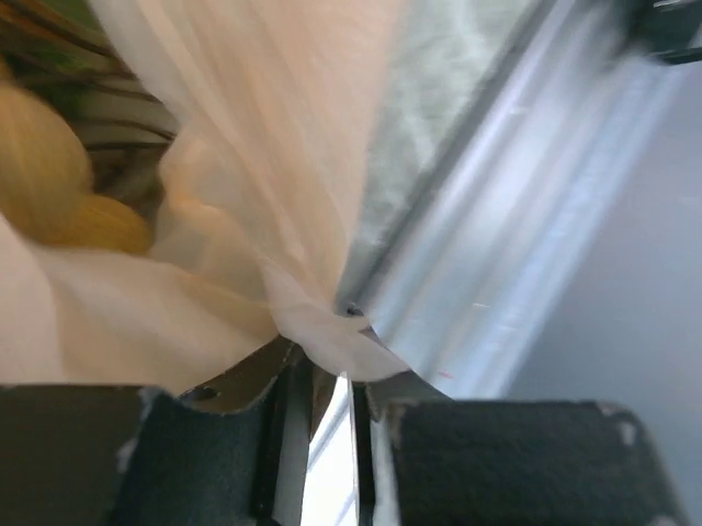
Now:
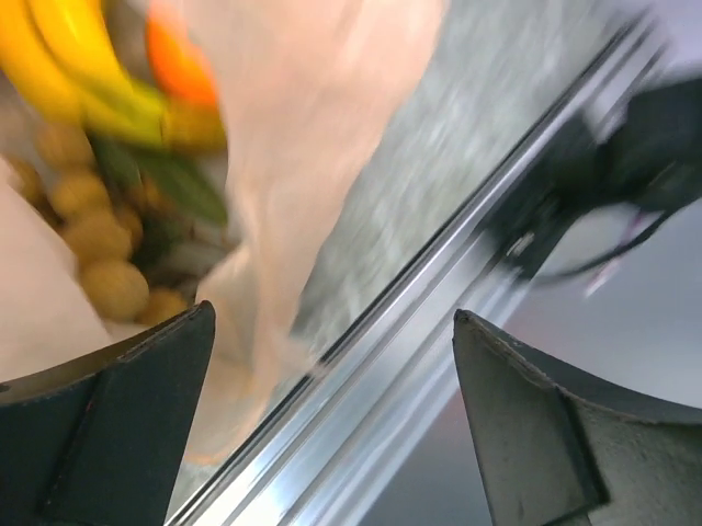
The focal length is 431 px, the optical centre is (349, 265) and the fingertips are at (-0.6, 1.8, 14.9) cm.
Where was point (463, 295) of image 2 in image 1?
[585, 98]
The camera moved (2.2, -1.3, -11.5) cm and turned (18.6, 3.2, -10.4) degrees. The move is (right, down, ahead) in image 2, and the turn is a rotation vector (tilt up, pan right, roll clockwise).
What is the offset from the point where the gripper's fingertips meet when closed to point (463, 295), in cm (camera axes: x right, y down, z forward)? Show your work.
In image 1: (585, 98)
Lens distortion: small
Corrected for the turn = (585, 98) rotated by (-18.6, -3.2, 10.4) degrees = (555, 286)
Parallax in x = 555 - 463 = 92 px
Pixels from centre = 555 - 349 = 206 px
Depth = (focal length * move right - pixels from centre * move ahead) / parallax = (431 * 2.2 - 206 * (-11.5)) / 92 = (948.2 - (-2369)) / 92 = 3317.2 / 92 = 36.1 cm
Right of the camera = (x - centre x) * depth / focal length = (463 - 349) * 36.1 / 431 = 9.5 cm
Down from the camera = (y - centre y) * depth / focal length = (295 - 265) * 36.1 / 431 = 2.5 cm
From the fingertips = (right, down, depth) - fingertips = (9.5, 2.5, 36.1) - (-0.6, 1.8, 14.9) = (10.1, 0.7, 21.2) cm
Between the fingers? no
